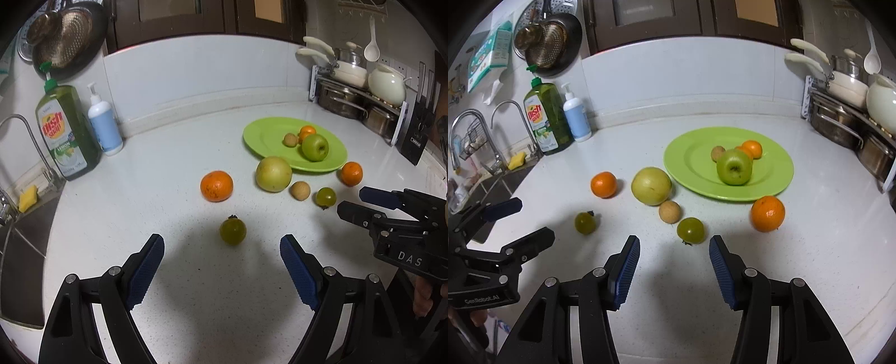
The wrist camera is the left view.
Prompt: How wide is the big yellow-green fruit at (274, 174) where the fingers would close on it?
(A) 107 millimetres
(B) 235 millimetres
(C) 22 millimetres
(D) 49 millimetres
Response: D

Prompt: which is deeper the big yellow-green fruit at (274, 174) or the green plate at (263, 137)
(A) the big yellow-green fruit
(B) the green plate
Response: B

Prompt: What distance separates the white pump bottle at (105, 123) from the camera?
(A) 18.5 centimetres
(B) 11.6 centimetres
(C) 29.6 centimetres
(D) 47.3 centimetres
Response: C

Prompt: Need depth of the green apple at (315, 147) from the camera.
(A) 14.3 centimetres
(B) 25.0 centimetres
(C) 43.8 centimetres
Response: B

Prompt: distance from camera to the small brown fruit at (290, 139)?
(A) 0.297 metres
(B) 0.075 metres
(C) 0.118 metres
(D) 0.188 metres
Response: A

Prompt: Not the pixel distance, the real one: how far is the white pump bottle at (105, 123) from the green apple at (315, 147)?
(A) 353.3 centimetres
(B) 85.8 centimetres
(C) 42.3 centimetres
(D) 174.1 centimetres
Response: C

